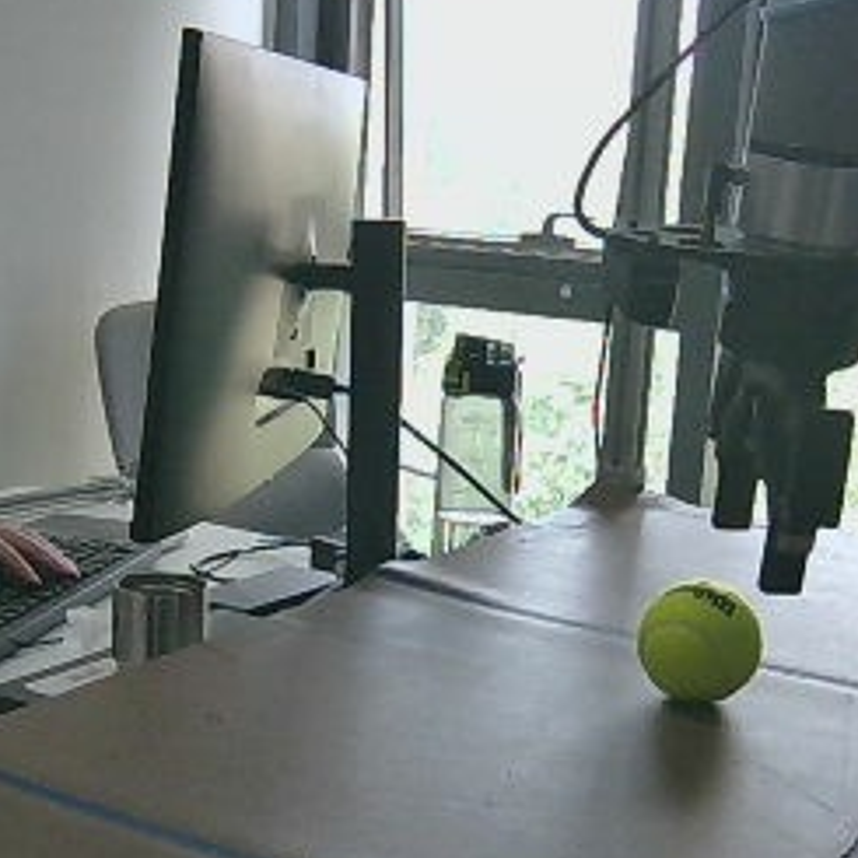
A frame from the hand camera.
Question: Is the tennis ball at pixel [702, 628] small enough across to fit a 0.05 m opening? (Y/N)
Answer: N

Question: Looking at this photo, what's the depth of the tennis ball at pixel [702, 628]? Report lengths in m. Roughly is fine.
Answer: Somewhere near 0.86 m.

